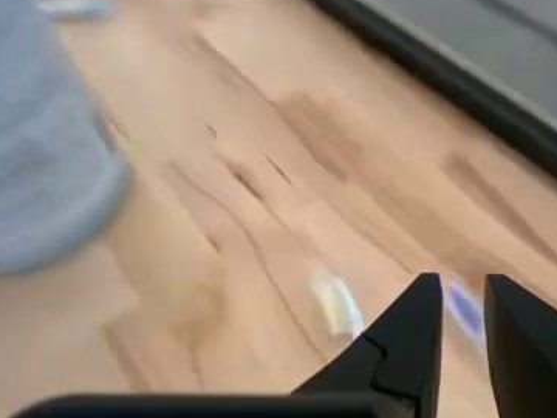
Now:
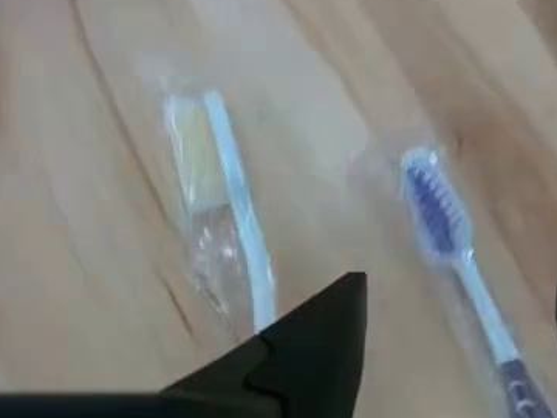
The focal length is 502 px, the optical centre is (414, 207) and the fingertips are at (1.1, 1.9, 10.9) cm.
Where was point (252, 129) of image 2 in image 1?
[361, 292]
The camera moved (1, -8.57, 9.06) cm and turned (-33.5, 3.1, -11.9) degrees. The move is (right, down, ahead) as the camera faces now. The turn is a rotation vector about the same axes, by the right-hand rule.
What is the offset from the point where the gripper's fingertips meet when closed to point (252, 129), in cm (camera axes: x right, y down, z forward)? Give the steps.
Match in image 1: (361, 292)
Lens distortion: small
Without the rotation = (361, 292) rotated by (33.5, -3.1, 11.9) degrees = (342, -32)
Parallax in y = -32 − 129 = -161 px
Pixels from centre = -32 − 207 = -239 px
Depth = (focal length × move down − pixels from centre × move ahead) ÷ parallax = (502 × (-8.57) − (-239) × 9.06) ÷ (-161) = (-4302.14 − (-2165.34)) ÷ (-161) = -2136.8 ÷ (-161) = 13.3 cm
Right of the camera = (x − centre x) × depth ÷ focal length = (252 − 414) × 13.3 ÷ 502 = -4.3 cm
Down from the camera = (y − centre y) × depth ÷ focal length = (129 − 207) × 13.3 ÷ 502 = -2.1 cm
Offset = (right, down, depth) − fingertips = (-4.3, -2.1, 13.3) − (1.1, 1.9, 10.9) = (-5.4, -4.0, 2.4) cm
Between the fingers? no
